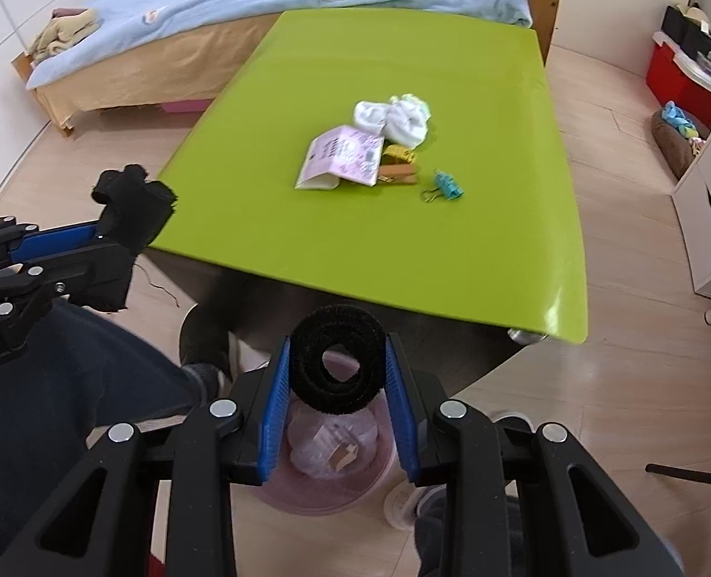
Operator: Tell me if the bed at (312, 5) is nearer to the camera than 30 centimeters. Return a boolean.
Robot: False
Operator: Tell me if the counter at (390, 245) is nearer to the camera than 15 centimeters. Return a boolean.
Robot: False
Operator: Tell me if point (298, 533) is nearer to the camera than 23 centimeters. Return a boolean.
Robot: False
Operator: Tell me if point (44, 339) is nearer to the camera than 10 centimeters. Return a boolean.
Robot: False
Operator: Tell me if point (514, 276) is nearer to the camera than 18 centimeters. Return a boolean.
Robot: False
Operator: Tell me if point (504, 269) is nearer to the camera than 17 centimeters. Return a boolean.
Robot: False
